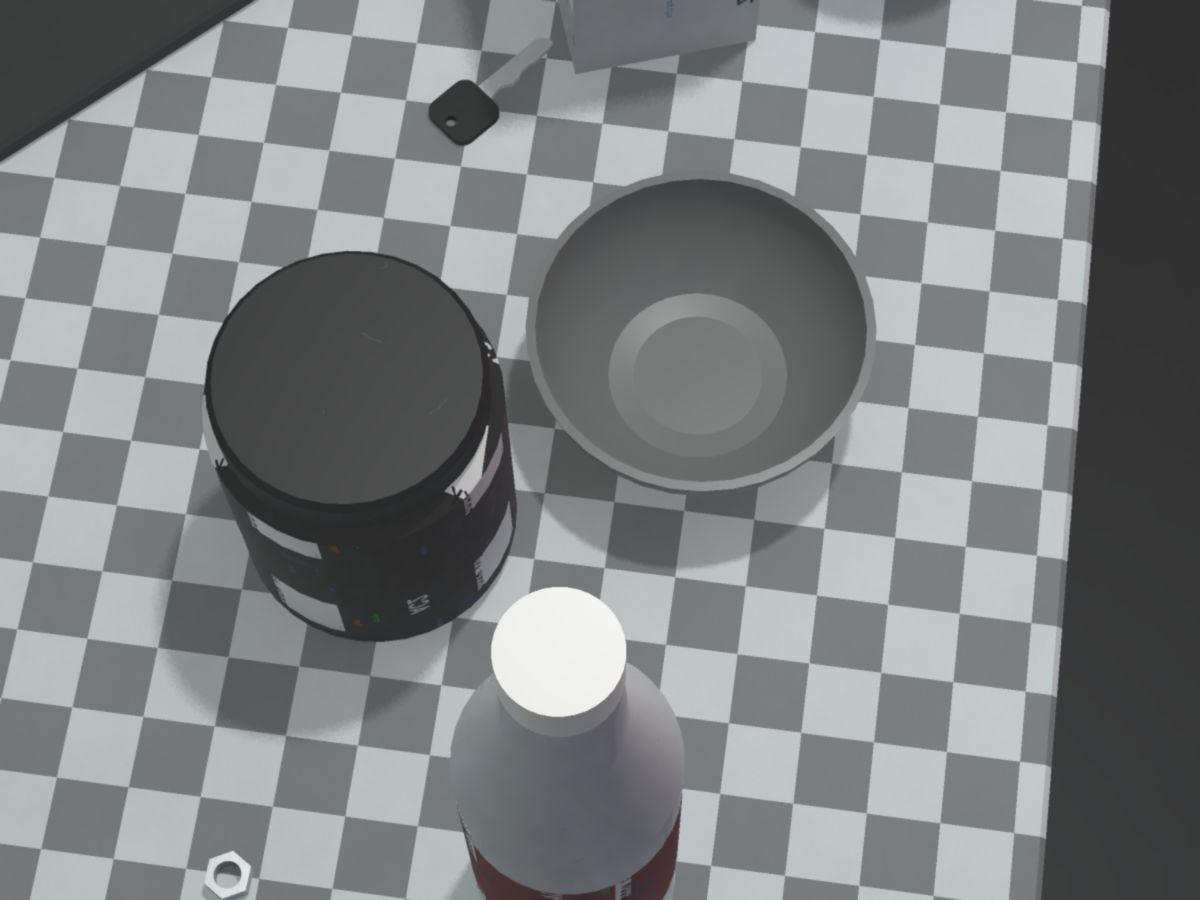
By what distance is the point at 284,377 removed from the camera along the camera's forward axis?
72.9cm

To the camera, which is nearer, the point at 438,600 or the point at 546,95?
the point at 438,600

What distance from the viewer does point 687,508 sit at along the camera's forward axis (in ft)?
2.743

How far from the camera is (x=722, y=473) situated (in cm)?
82.6

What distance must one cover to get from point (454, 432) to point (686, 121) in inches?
8.24

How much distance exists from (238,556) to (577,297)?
0.137 metres

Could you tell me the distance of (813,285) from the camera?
84.1 cm

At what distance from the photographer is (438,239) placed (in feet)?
2.861

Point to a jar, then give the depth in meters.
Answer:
(362, 444), 0.721 meters

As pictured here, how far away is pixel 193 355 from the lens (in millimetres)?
857

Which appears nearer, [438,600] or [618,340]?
[438,600]

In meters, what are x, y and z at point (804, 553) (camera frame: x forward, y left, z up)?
(0.830, -0.065, -0.033)

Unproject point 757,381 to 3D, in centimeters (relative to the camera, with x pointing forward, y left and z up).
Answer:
(84.8, -5.1, 2.2)

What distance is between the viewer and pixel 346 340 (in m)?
0.733

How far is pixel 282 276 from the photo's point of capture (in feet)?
2.428

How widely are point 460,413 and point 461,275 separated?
15.1 centimetres

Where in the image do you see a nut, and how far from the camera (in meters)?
(225,862), 0.790 meters

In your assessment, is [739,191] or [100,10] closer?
[739,191]

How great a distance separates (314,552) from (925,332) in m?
0.233
